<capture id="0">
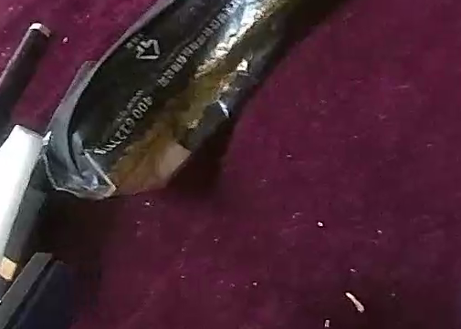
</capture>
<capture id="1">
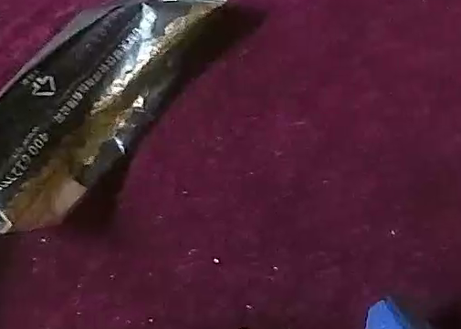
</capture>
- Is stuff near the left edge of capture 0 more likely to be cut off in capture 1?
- Yes.
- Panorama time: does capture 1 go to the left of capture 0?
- No.
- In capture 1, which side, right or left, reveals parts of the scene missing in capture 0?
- Right.
